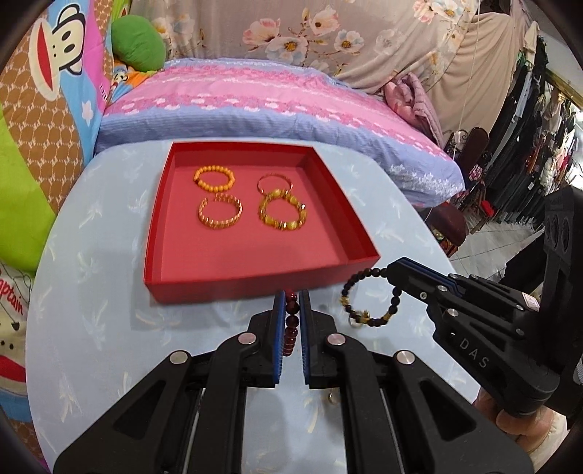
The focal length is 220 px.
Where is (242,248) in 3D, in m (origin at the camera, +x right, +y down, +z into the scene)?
(-0.058, 0.013, 0.262)

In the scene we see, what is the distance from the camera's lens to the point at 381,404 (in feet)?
0.149

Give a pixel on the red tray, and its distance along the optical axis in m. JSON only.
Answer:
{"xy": [254, 284], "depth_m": 0.202}

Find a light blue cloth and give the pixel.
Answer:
(91,291)

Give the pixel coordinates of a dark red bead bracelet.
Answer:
[290, 324]

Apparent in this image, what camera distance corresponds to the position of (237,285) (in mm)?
195

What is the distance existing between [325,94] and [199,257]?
2.758 feet

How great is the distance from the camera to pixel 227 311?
212 millimetres

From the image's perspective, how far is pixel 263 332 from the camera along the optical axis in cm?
8.6

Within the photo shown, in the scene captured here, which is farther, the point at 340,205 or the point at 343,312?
the point at 340,205

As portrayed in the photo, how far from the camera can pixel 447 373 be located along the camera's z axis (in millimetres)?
206

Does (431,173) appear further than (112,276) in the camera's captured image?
Yes

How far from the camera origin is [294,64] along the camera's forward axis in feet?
3.220

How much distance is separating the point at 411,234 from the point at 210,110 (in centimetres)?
49.5

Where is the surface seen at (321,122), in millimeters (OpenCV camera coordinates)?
(79, -296, 524)

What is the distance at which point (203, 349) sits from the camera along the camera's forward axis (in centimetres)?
18.0

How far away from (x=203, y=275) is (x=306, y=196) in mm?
203

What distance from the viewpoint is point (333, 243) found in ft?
0.990

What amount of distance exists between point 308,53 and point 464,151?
1.167 m
